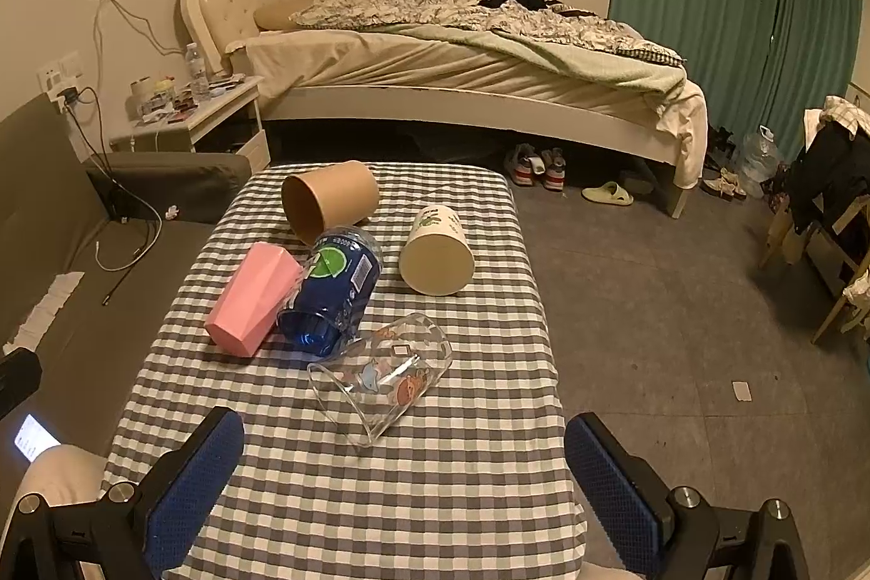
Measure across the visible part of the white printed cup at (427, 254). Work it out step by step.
Real size ≈ 6.8 cm
Endpoints: (398, 265), (465, 240)
Apparent size = √((465 - 398)² + (265 - 240)²) = 72 px
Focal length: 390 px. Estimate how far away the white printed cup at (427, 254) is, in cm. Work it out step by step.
Depth = focal length × real size / apparent size = 390 × 6.8 / 72 = 36.8 cm
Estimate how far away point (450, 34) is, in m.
1.142
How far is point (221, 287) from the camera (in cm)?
39.7
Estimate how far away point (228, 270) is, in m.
0.416
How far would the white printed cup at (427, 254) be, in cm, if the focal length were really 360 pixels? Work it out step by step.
Depth = focal length × real size / apparent size = 360 × 6.8 / 72 = 34.0 cm
